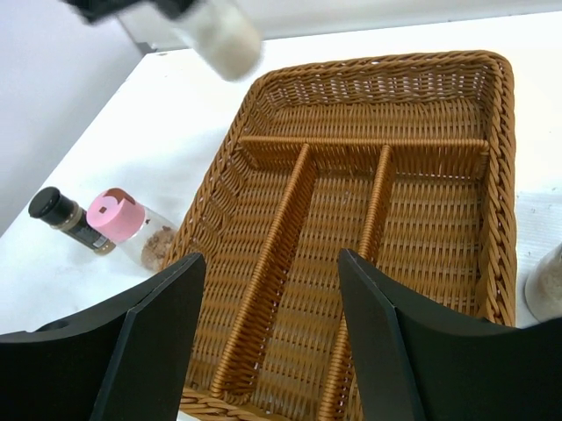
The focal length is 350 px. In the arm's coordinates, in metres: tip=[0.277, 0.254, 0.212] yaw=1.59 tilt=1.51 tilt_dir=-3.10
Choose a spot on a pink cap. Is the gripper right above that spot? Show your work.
Pink cap: at (114, 214)
Where the gripper would land: (336, 340)
Gap right in the picture: about -0.198 m
Gap up in the picture: about 0.127 m
Picture right, in the arm's axes = (cos(yaw), sin(yaw)) = (cos(1.59), sin(1.59)) = (-0.019, 1.000)
Picture up, in the arm's axes = (-sin(yaw), cos(yaw)) = (-1.000, -0.019)
Move = gap right * picture right + gap up * picture up = -0.198 * (-0.019, 1.000) + 0.127 * (-1.000, -0.019) = (-0.123, -0.200) m
New position = tip + move = (0.277, 0.254) + (-0.123, -0.200) = (0.154, 0.054) m
Length of the move = sqrt((-0.123)^2 + (-0.200)^2) = 0.235 m
Lined up (within 0.02 m)? 0.235 >= 0.02, so no
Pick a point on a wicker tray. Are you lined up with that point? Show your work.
Wicker tray: at (379, 157)
Where the gripper would land: (336, 340)
Gap right in the picture: about 0.058 m
Gap up in the picture: about 0.180 m
Picture right, in the arm's axes = (cos(yaw), sin(yaw)) = (cos(1.59), sin(1.59)) = (-0.019, 1.000)
Picture up, in the arm's axes = (-sin(yaw), cos(yaw)) = (-1.000, -0.019)
Move = gap right * picture right + gap up * picture up = 0.058 * (-0.019, 1.000) + 0.180 * (-1.000, -0.019) = (-0.181, 0.055) m
New position = tip + move = (0.277, 0.254) + (-0.181, 0.055) = (0.096, 0.309) m
Length of the move = sqrt((-0.181)^2 + 0.055^2) = 0.189 m
Lined up (within 0.02 m)? 0.189 >= 0.02, so no
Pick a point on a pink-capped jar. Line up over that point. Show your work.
Pink-capped jar: at (139, 231)
Where the gripper would land: (336, 340)
Gap right in the picture: about -0.193 m
Gap up in the picture: about 0.125 m
Picture right, in the arm's axes = (cos(yaw), sin(yaw)) = (cos(1.59), sin(1.59)) = (-0.019, 1.000)
Picture up, in the arm's axes = (-sin(yaw), cos(yaw)) = (-1.000, -0.019)
Move = gap right * picture right + gap up * picture up = -0.193 * (-0.019, 1.000) + 0.125 * (-1.000, -0.019) = (-0.121, -0.195) m
New position = tip + move = (0.277, 0.254) + (-0.121, -0.195) = (0.156, 0.059) m
Length of the move = sqrt((-0.121)^2 + (-0.195)^2) = 0.229 m
Lined up before moving (within 0.02 m)? 0.229 >= 0.02, so no
